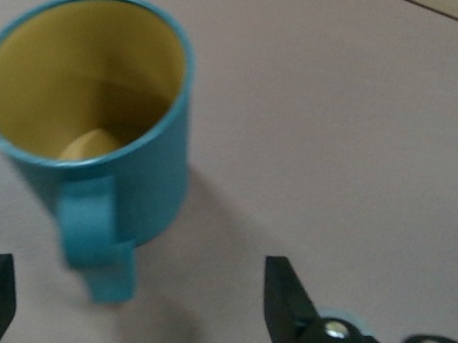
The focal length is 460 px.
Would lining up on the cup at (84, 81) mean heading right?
No
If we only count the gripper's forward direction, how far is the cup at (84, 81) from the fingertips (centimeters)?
7.6 centimeters
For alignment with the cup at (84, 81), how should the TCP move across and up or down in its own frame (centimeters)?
Left by 3.2 centimeters / up by 7.2 centimeters
